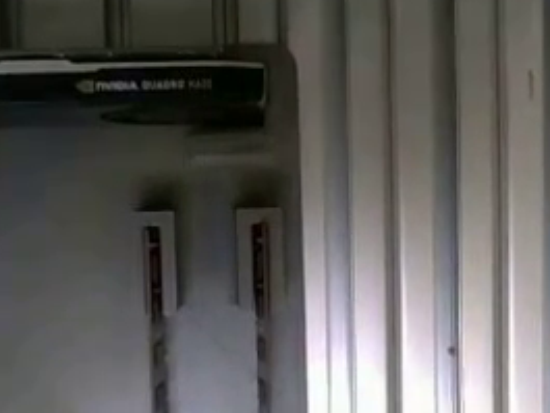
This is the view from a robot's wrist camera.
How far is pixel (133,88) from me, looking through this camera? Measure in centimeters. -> 22.3 centimetres
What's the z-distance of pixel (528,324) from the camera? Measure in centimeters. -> 30.8 centimetres
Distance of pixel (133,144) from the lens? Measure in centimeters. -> 29.1 centimetres
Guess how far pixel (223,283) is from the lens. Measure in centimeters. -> 29.3 centimetres
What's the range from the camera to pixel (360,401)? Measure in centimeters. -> 30.3 centimetres
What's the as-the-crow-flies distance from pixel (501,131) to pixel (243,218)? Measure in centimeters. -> 10.1 centimetres
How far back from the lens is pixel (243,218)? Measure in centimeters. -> 28.2 centimetres
